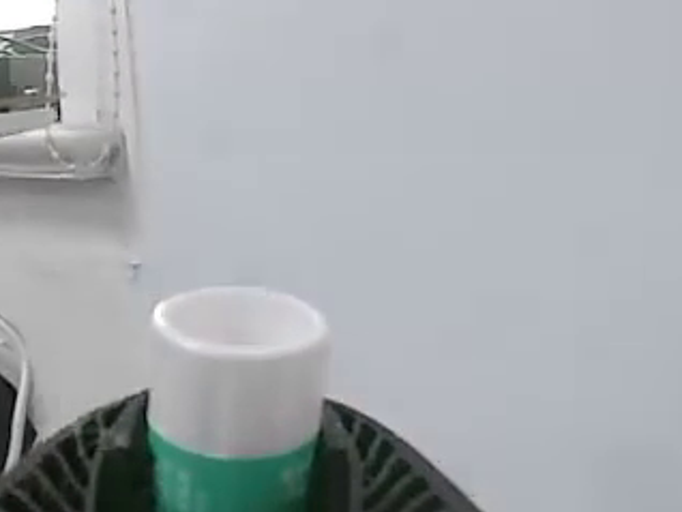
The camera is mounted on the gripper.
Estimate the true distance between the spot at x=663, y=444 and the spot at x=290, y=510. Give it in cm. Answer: 31.5 cm
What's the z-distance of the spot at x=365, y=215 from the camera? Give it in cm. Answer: 47.6 cm
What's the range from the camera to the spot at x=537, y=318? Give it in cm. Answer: 42.5 cm
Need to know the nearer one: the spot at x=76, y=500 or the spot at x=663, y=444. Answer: the spot at x=76, y=500
